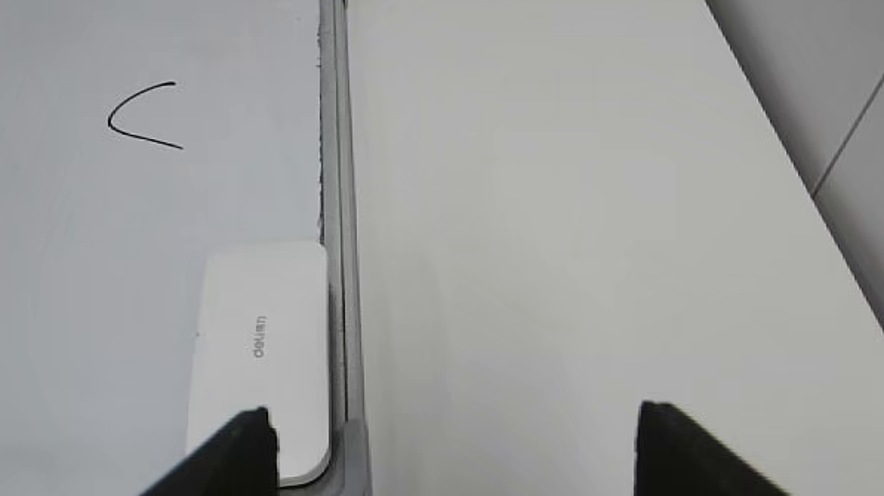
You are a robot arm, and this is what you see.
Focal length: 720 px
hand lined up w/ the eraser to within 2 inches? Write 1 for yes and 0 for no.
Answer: 0
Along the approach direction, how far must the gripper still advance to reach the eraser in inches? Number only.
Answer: 7.6
